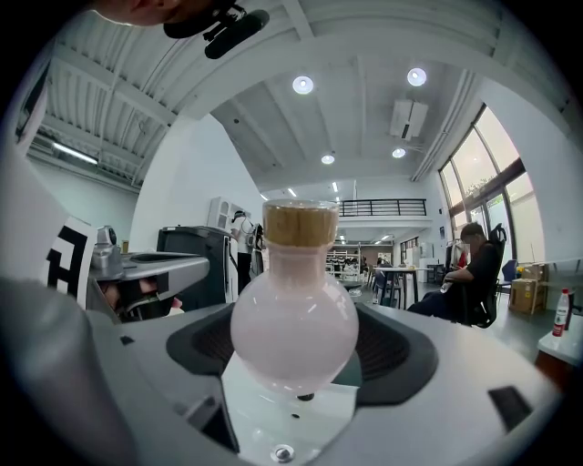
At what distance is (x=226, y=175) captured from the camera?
2.593 meters

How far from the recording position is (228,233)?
4.158 feet

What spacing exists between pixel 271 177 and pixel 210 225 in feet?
16.288

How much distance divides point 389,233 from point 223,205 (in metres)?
6.322

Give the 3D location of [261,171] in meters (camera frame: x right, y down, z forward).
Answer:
(-1.675, -3.304, 6.591)

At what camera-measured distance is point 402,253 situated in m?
5.623

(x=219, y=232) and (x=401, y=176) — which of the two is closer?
(x=219, y=232)

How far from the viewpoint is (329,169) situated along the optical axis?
219.22 inches

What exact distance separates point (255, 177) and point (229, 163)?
4315mm

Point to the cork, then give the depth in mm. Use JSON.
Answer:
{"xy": [299, 223], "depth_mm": 53}

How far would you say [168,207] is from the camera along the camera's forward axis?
1513mm

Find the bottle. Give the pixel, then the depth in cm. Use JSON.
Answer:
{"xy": [293, 320], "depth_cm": 5.4}

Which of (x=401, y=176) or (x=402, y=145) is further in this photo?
(x=401, y=176)

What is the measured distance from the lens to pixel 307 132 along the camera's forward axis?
4437 millimetres

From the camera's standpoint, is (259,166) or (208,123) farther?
(259,166)

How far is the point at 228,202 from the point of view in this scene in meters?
2.485

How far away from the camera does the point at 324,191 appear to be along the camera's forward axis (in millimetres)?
6311

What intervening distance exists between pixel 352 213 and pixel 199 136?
550.1cm

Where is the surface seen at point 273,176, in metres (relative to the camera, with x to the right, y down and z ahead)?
(-1.017, -2.928, 6.388)
